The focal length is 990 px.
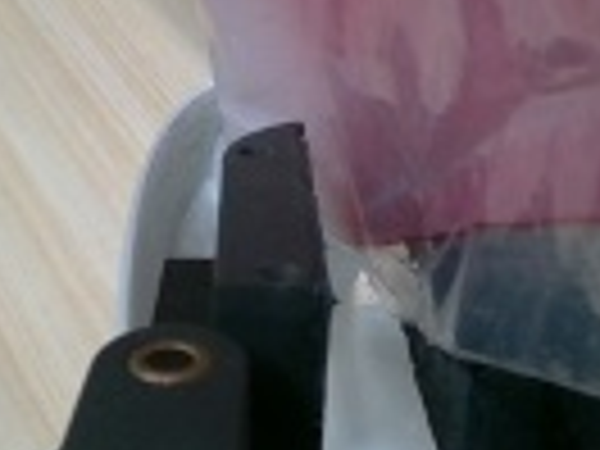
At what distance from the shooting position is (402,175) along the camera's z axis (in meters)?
0.086

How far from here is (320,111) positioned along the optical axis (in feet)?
0.330

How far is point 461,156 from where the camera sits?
7.6 centimetres

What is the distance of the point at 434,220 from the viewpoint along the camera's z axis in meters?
0.082

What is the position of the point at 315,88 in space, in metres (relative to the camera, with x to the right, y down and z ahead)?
(0.002, -0.014, 0.100)

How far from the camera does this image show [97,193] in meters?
0.269

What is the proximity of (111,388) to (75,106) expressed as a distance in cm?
23.1

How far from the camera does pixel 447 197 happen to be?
79 millimetres

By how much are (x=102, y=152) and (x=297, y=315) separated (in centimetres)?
20.8

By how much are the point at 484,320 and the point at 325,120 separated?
32 mm

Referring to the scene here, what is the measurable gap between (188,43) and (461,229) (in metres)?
0.235

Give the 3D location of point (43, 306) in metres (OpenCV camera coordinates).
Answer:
(-0.065, 0.020, 0.250)

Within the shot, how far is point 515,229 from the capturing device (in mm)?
70

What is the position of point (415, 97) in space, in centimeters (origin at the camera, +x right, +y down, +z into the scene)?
(0.9, -1.0, 8.0)

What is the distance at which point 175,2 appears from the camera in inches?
12.34

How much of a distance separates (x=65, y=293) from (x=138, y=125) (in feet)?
0.187

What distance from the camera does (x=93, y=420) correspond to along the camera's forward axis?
0.217 feet

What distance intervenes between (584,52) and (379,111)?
3.1 cm
